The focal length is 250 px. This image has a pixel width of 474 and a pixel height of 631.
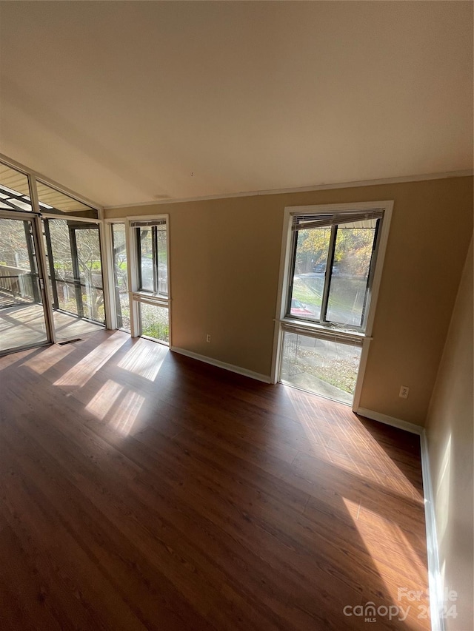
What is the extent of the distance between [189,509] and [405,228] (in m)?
2.68

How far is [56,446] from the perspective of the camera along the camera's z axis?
2016mm

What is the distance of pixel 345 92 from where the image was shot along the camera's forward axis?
143 centimetres

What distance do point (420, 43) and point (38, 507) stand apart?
3244mm

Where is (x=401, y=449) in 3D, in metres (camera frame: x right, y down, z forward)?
(1.41, 1.15, 2.12)

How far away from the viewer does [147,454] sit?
1973 millimetres

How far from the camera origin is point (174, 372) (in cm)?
331

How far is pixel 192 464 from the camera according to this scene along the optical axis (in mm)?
1906

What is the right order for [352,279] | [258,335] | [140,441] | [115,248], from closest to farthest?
[140,441], [352,279], [258,335], [115,248]

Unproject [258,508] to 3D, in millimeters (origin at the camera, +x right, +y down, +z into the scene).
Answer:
(136, 1246, 1593)

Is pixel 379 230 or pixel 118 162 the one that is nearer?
pixel 379 230

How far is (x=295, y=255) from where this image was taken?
279 centimetres

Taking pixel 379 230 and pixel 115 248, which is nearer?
pixel 379 230

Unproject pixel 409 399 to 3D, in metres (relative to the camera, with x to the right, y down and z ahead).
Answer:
(1.62, 0.79, 2.33)

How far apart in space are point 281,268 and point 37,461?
274 centimetres

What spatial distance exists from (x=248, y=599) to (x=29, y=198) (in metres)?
4.89

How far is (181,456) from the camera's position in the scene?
1973 millimetres

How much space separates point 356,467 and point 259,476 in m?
0.77

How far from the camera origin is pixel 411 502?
5.49 feet

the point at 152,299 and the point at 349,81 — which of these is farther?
the point at 152,299

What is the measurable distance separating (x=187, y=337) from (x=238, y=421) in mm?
1744

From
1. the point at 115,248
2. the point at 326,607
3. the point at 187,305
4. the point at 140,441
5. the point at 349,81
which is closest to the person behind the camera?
the point at 326,607

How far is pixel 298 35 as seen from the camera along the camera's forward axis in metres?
1.20
